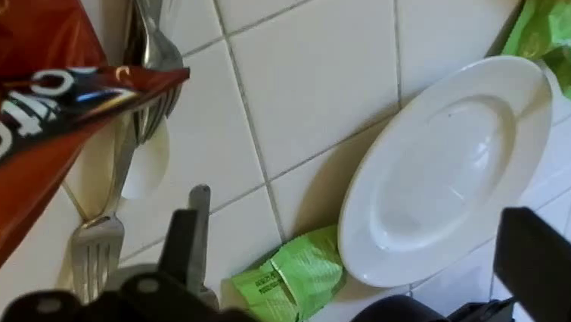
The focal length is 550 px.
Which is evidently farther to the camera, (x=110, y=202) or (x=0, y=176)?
(x=110, y=202)

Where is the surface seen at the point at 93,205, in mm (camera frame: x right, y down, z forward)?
(-109, 25, 307)

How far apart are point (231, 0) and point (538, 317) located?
0.210 metres

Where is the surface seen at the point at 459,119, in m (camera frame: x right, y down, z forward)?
(0.130, -0.031, 0.429)

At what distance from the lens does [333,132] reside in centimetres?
38.1

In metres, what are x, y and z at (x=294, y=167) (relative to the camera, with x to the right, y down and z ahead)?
(0.006, 0.004, 0.377)

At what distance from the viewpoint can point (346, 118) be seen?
0.380m

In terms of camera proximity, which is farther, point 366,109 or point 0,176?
point 366,109

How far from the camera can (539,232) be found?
144 mm

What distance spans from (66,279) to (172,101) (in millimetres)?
129

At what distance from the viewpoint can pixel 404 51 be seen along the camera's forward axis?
0.376 m

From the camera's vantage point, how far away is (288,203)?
1.286ft

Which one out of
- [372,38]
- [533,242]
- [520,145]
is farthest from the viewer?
[520,145]

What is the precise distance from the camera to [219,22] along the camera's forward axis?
0.291 metres

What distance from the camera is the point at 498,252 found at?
16.7cm

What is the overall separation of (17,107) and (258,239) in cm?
23.6

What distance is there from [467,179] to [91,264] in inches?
12.27

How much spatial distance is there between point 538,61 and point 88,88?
371 millimetres

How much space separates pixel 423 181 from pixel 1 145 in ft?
1.097

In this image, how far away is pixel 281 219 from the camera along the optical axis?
397mm

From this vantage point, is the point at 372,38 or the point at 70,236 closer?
the point at 70,236

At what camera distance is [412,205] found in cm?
45.4

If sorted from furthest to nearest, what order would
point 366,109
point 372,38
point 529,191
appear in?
point 529,191, point 366,109, point 372,38
